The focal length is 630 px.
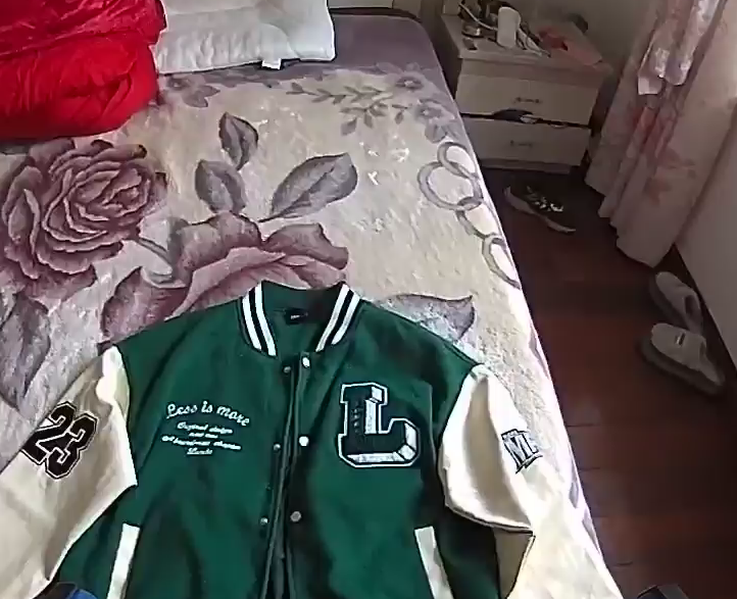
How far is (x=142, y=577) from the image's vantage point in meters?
0.657

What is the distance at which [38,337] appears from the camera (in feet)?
3.027

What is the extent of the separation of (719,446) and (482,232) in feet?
2.713

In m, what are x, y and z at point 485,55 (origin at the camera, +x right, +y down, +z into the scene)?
(0.326, -0.705, 1.684)

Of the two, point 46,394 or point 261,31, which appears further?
point 261,31

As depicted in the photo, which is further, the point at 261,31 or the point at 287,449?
the point at 261,31

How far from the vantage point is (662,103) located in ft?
4.915

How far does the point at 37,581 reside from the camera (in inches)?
25.13

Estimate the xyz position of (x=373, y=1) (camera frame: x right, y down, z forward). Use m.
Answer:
(0.015, -0.934, 1.805)

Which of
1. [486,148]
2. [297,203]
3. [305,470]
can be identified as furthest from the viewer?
[486,148]

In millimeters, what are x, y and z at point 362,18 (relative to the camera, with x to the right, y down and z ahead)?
(-16, -840, 1742)

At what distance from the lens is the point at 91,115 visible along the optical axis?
4.195ft

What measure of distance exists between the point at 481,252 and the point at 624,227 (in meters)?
0.876

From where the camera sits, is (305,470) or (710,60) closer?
(305,470)

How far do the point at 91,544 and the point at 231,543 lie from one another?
18.2 centimetres

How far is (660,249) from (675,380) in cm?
44.3

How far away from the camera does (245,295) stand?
1.001 m

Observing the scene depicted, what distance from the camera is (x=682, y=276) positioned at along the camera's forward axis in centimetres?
169.9

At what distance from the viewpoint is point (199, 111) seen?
1.384 meters

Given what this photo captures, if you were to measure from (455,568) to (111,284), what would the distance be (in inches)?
28.21

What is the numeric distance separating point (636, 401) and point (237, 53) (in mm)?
1317

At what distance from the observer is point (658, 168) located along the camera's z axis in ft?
5.167

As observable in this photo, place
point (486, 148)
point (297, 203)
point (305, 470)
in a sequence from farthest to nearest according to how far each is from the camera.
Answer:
point (486, 148) > point (297, 203) > point (305, 470)
